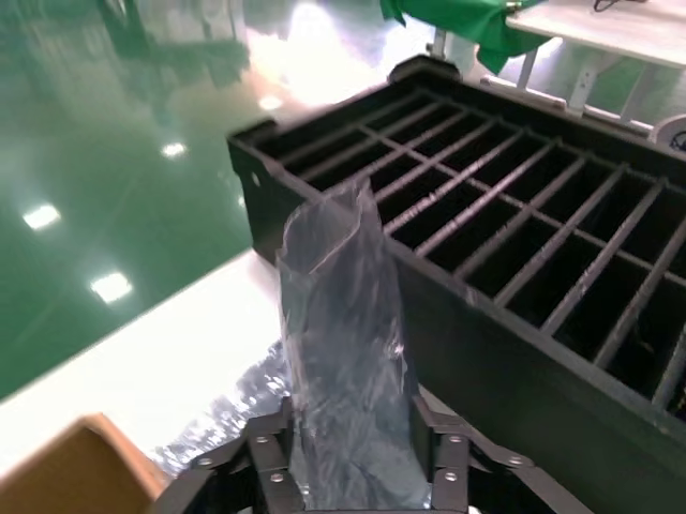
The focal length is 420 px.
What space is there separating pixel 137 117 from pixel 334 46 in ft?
5.462

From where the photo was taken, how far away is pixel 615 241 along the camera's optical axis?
1.224 feet

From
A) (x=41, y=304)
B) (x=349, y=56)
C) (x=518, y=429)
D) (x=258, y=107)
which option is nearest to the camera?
(x=518, y=429)

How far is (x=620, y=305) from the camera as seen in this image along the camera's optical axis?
37.8cm

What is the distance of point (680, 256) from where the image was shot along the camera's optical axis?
1.265 feet

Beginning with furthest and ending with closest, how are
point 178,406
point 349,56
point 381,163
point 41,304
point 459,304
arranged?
point 349,56
point 41,304
point 381,163
point 178,406
point 459,304

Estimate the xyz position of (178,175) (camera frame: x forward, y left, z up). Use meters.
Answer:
(2.082, 0.803, 0.397)

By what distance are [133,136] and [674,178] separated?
249.5 centimetres

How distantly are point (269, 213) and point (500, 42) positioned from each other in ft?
4.416

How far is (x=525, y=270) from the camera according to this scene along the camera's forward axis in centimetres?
35.0

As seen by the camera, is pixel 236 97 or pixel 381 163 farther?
pixel 236 97

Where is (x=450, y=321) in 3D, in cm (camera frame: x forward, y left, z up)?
(32.0, -8.4, -5.1)

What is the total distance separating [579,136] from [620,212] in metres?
0.098

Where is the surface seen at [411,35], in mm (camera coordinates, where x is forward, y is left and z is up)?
(3454, -586, 1814)

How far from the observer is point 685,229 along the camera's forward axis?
0.383m

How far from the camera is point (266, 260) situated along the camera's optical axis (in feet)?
1.727

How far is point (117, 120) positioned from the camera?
2.457 meters

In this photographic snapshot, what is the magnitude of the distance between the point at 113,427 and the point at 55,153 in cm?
250.2

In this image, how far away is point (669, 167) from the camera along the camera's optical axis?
16.87 inches

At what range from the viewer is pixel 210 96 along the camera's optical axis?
2684 millimetres

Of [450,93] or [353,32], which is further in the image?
[353,32]

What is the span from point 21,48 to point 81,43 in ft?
1.387
